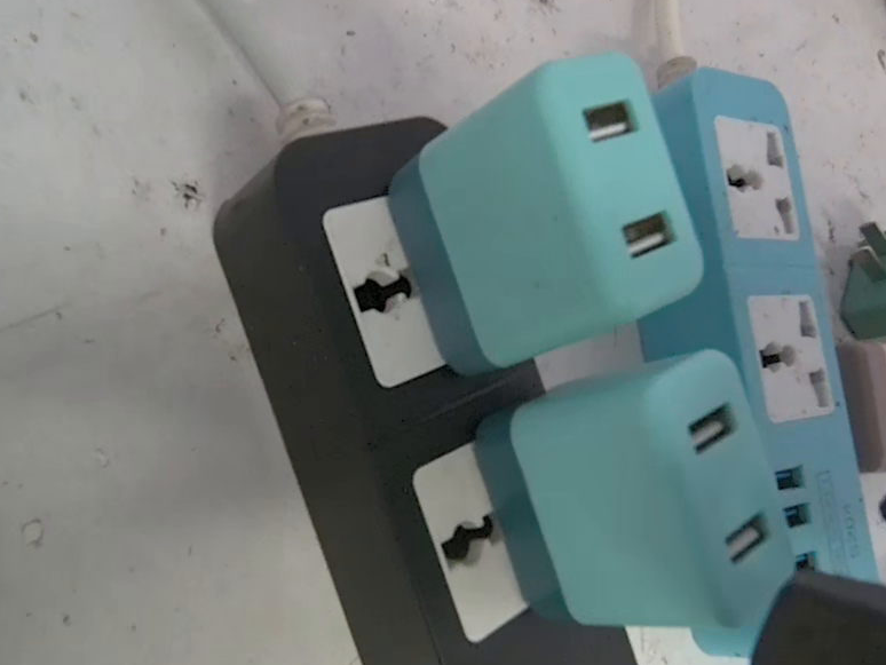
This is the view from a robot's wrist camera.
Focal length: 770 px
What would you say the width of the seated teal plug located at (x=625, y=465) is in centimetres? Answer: Probably around 4.8 centimetres.
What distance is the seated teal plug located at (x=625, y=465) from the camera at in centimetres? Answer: Looks like 12.8 centimetres.
